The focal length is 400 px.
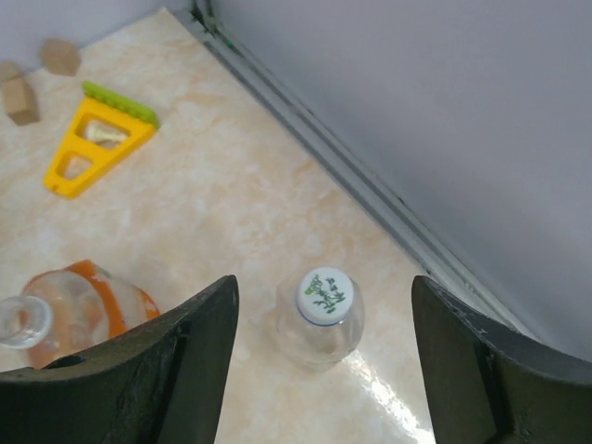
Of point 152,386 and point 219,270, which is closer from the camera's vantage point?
point 152,386

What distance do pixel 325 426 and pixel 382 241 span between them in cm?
20.8

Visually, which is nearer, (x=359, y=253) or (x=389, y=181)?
(x=359, y=253)

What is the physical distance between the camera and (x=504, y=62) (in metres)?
0.278

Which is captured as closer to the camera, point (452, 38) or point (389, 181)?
point (452, 38)

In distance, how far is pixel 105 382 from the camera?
6.3cm

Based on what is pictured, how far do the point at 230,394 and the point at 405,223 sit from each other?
0.276 metres

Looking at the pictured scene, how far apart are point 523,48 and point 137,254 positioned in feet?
1.367

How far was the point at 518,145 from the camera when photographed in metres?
0.310

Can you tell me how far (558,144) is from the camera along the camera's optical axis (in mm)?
280

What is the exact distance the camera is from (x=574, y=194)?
293mm

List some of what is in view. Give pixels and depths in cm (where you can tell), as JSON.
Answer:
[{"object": "metal rail", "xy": [350, 177], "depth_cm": 51.2}, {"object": "clear bottle", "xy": [318, 334]}]

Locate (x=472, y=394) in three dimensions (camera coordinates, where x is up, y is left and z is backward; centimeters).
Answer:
(-3.7, -3.7, -8.1)

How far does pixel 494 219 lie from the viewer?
1.277ft

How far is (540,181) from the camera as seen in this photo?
1.027 ft

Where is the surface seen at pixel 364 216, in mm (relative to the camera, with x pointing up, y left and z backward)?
(7, -84, -483)

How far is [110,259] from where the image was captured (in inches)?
18.13

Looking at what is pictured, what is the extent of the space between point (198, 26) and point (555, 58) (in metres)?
0.520
